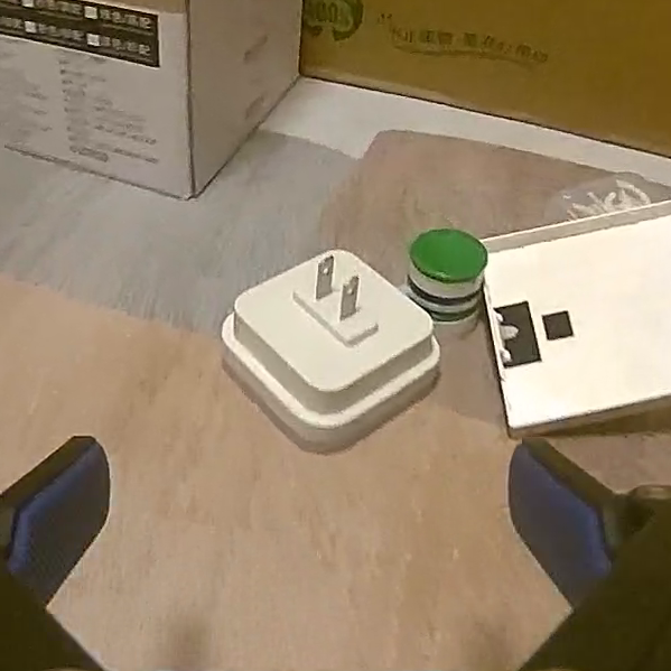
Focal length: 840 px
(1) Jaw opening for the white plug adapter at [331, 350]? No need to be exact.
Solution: 6 centimeters
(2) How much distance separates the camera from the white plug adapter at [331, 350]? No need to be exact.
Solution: 28 centimeters
